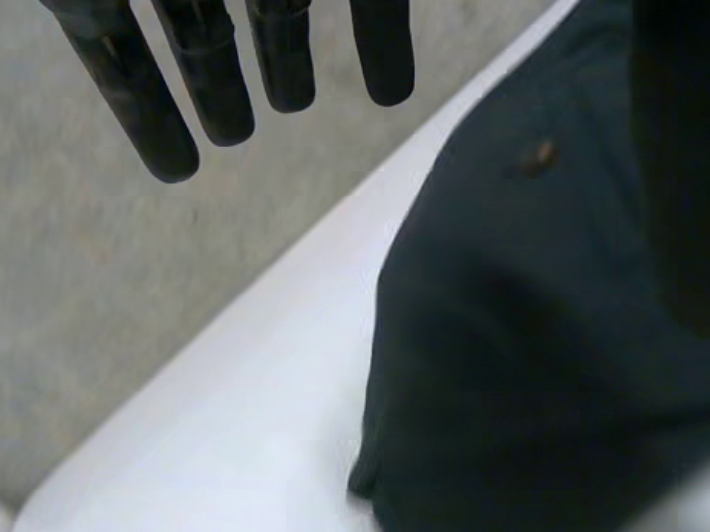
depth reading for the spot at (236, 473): 40.9 cm
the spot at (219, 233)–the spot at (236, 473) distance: 33.8 cm
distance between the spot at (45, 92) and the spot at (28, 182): 9.1 cm
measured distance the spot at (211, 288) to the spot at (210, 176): 12.6 cm
